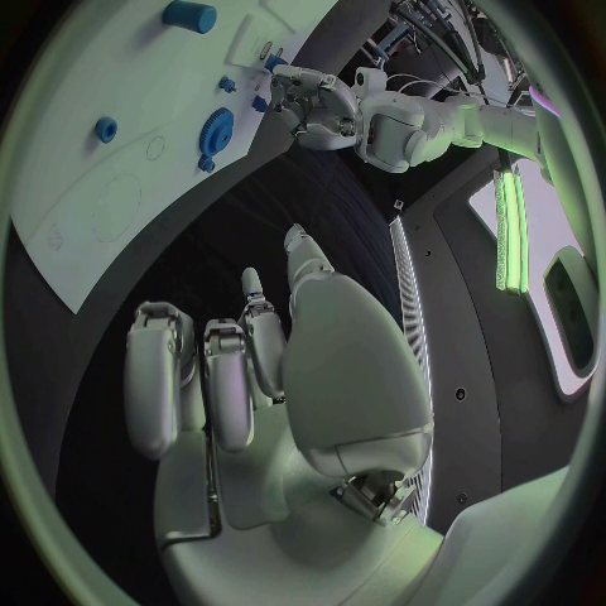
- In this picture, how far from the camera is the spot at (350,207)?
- 167.0 cm.
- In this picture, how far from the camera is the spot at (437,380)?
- 102.4 cm.
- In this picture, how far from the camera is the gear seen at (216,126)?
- 16.2 cm.
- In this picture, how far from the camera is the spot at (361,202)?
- 198.3 cm.
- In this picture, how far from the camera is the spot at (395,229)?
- 227.0 cm.
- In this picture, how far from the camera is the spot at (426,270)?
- 156.0 cm.
